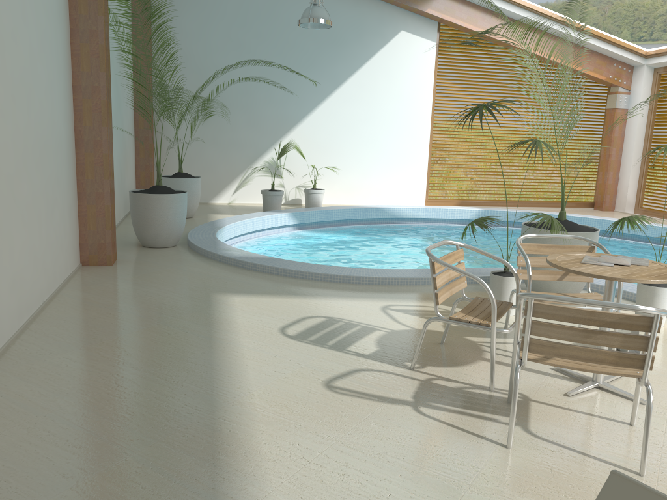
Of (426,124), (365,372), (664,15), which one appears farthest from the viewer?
(664,15)

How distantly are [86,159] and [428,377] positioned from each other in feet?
13.1

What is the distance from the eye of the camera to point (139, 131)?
1027 centimetres

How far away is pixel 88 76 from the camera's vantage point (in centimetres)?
541

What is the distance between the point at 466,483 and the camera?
234 cm

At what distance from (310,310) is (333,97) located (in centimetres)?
748

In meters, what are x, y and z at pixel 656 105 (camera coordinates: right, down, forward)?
(6.64, -2.97, 11.88)

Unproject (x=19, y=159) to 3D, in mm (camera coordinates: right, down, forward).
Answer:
(-2092, -602, 3854)

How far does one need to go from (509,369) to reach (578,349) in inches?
40.8

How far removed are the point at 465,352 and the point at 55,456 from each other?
8.08 ft

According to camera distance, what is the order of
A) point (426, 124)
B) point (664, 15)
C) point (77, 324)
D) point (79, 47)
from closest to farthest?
point (77, 324) < point (79, 47) < point (426, 124) < point (664, 15)

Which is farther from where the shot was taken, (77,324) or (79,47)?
(79,47)

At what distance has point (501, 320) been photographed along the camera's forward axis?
4.51 meters

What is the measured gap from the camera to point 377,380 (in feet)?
10.8

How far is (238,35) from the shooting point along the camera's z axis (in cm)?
1061

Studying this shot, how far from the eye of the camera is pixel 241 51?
10674 mm

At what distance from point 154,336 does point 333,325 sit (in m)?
1.26

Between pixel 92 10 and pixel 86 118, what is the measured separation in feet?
3.21

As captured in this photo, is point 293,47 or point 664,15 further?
point 664,15

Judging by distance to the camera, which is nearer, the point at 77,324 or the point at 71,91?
the point at 77,324

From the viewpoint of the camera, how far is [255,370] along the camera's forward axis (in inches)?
133

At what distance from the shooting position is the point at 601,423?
2892 mm

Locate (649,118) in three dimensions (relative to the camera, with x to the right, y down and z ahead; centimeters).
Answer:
(655, -274, 1199)
